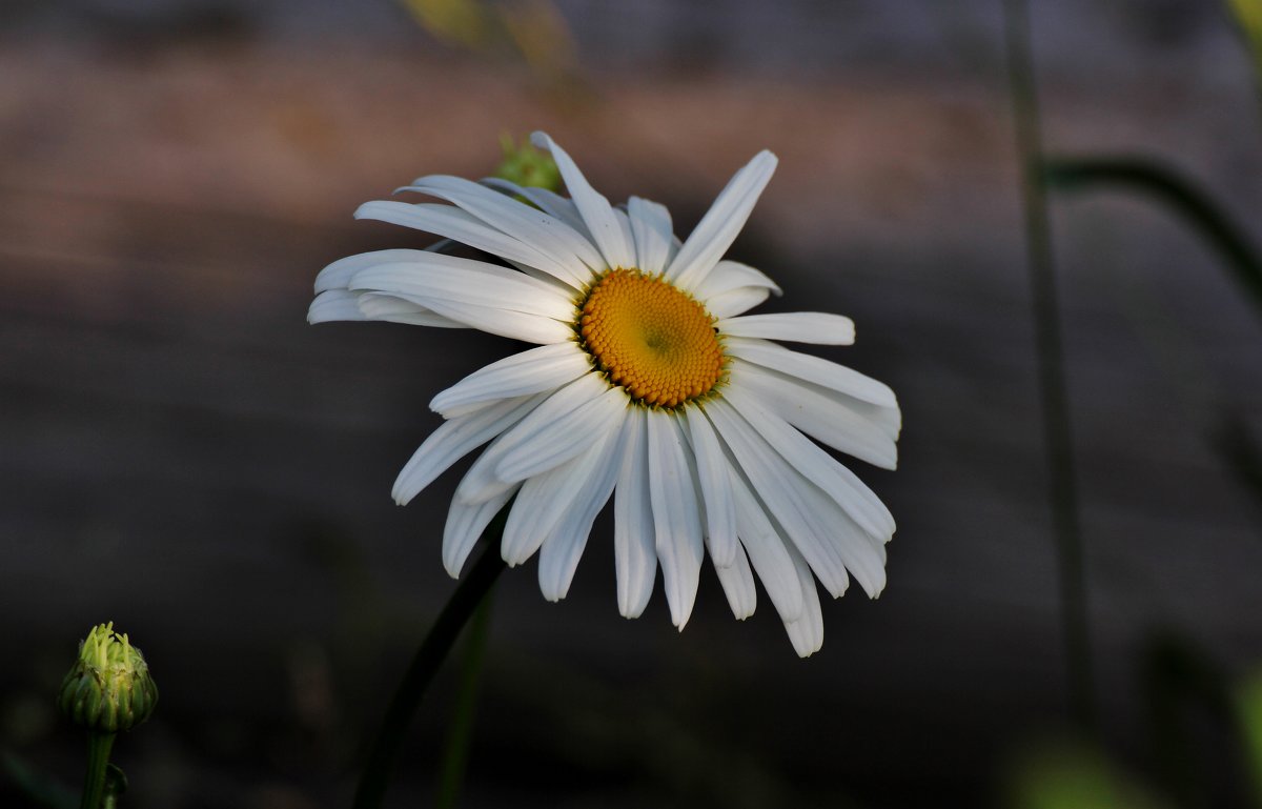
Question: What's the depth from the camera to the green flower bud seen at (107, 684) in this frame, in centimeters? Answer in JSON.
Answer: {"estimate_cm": 13.3}

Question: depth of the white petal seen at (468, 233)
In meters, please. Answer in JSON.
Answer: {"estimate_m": 0.142}

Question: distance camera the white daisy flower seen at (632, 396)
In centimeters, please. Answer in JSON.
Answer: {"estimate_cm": 15.0}

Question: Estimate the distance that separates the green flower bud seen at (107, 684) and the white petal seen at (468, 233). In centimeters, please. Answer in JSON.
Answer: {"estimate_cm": 5.0}

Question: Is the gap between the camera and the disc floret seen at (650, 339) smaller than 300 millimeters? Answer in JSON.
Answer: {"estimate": true}

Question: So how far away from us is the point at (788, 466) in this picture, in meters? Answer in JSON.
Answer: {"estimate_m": 0.149}

